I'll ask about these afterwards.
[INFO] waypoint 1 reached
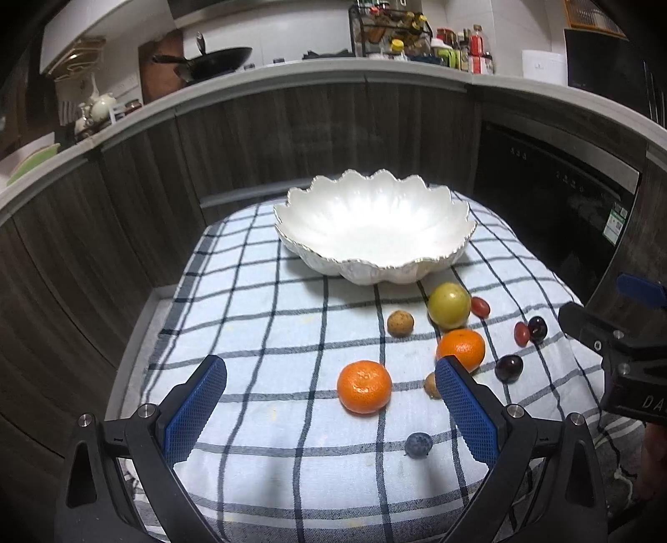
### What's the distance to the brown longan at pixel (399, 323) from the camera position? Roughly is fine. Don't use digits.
two hundred forty-five millimetres

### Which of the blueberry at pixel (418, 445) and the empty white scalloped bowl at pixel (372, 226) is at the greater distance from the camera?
the empty white scalloped bowl

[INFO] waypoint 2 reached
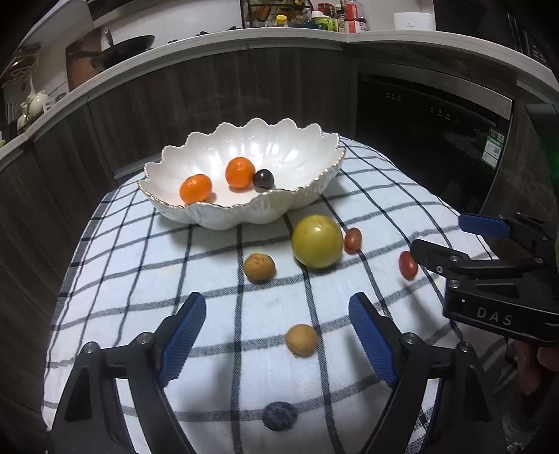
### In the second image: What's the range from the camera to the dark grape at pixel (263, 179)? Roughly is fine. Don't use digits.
two hundred seventy-six millimetres

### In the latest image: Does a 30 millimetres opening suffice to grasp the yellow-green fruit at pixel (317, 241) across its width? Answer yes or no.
no

